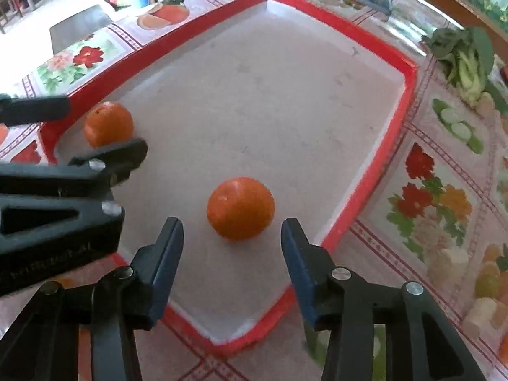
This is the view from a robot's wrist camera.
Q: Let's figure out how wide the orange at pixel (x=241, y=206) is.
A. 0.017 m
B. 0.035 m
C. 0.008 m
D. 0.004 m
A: B
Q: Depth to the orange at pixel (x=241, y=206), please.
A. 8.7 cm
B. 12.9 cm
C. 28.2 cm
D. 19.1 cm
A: B
